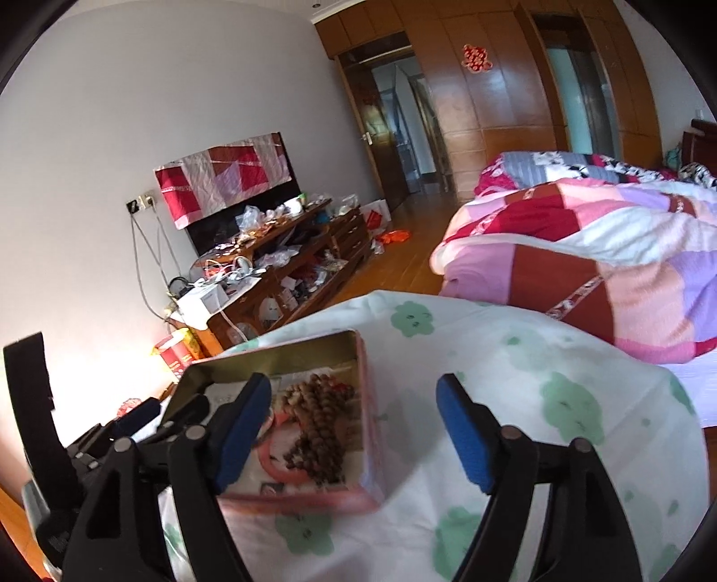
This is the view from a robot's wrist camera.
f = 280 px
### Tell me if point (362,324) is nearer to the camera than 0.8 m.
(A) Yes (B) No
A

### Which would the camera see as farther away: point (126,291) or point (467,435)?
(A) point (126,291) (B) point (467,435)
A

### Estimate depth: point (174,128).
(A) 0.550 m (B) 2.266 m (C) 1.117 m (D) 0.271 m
C

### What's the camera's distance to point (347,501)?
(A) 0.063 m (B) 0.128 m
B

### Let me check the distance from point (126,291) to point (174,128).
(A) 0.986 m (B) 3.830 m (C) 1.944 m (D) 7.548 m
A

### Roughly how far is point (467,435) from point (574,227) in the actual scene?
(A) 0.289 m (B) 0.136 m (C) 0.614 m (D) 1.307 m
C

